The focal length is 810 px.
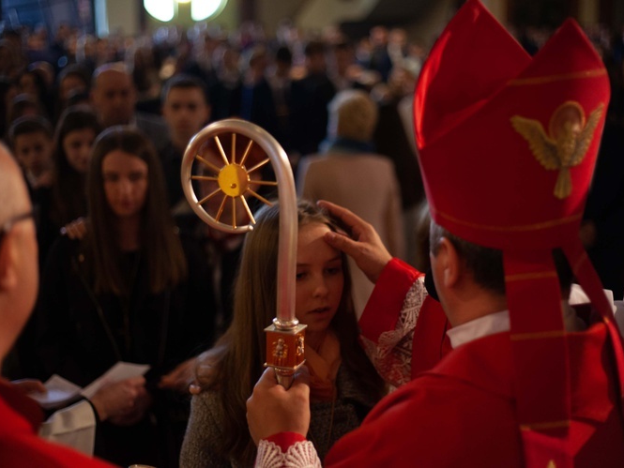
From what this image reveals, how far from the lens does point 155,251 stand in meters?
2.94

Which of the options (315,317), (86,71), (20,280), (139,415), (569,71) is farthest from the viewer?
(86,71)

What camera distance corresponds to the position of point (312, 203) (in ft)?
6.77

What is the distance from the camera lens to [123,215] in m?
2.99

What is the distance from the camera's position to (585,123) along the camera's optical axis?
134 centimetres

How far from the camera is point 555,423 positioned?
1.31 meters

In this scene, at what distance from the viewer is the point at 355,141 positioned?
179 inches

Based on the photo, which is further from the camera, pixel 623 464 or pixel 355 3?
pixel 355 3

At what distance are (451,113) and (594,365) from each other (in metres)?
0.50

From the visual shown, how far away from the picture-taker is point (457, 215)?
4.56 feet

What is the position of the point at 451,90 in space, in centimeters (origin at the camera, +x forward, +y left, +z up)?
(140, -24, 25)

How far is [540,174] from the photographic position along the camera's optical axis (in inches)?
52.5

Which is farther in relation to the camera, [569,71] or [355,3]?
[355,3]

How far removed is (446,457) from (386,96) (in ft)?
19.2

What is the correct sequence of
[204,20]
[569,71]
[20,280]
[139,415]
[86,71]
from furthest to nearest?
1. [204,20]
2. [86,71]
3. [139,415]
4. [569,71]
5. [20,280]

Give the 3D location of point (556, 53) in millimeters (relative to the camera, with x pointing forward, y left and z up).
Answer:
(1295, -392, 289)

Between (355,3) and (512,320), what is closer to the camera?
(512,320)

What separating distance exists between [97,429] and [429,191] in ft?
5.06

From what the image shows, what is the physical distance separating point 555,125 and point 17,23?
475cm

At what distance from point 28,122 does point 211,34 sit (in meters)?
12.3

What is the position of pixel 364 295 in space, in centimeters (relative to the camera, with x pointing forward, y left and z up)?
(398, -26, -30)

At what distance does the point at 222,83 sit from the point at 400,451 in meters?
8.41

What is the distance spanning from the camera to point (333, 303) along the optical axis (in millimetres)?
1929
